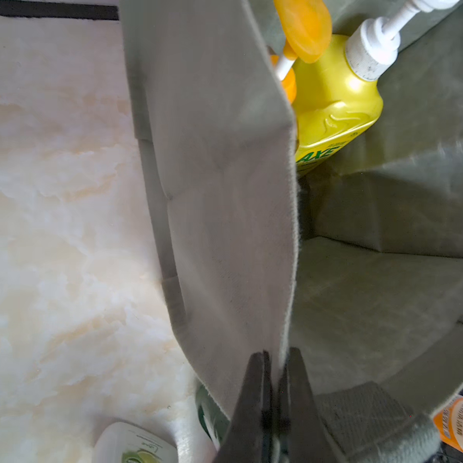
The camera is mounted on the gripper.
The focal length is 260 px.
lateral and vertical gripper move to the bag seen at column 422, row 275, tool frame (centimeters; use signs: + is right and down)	(+13.0, +4.9)
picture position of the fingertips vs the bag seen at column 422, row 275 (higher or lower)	lower
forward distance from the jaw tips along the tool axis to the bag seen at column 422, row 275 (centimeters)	11.5
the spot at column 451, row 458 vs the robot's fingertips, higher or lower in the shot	lower
